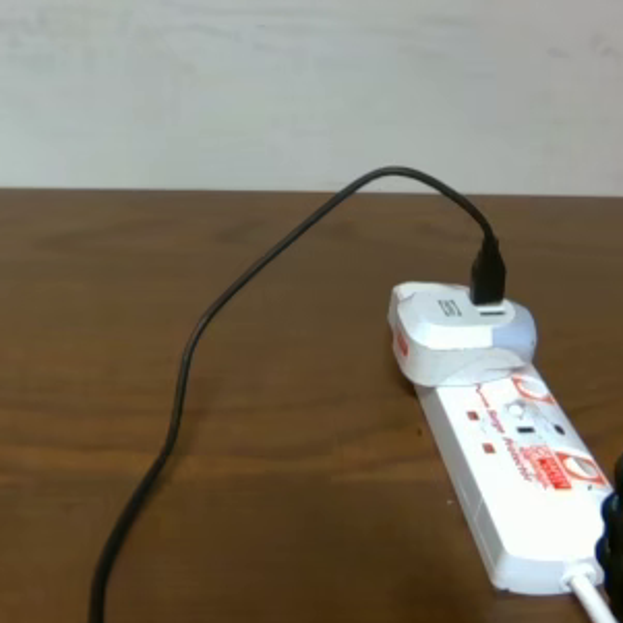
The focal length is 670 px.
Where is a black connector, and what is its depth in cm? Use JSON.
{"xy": [487, 265], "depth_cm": 34.5}
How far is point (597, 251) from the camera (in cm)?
54.4
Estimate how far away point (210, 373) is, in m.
0.40
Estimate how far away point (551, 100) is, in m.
0.60
